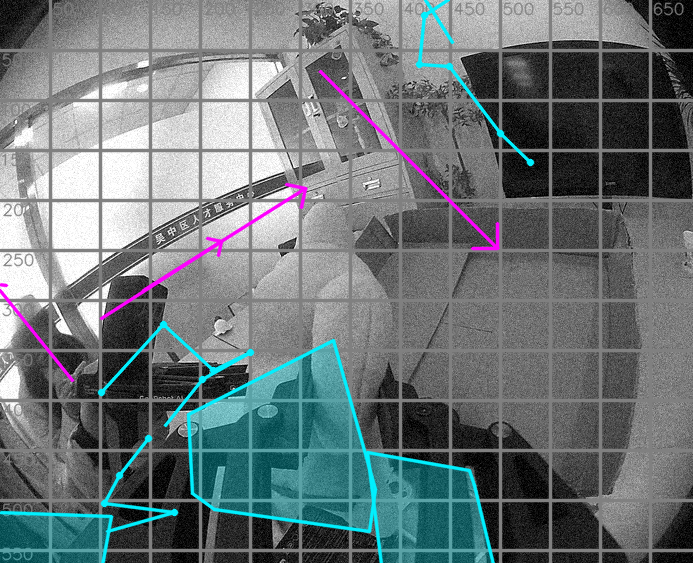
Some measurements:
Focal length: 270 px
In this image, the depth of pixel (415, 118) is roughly 1.212 m.
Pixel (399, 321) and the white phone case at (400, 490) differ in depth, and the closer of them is the white phone case at (400, 490).
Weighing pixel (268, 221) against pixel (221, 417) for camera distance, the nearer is pixel (221, 417).
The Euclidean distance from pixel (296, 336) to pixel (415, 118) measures 1.496 m.
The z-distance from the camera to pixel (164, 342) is 1.275 m.
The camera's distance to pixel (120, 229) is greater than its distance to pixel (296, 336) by 0.851 m.
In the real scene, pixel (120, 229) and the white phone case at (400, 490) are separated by 1.495 m, point to point.
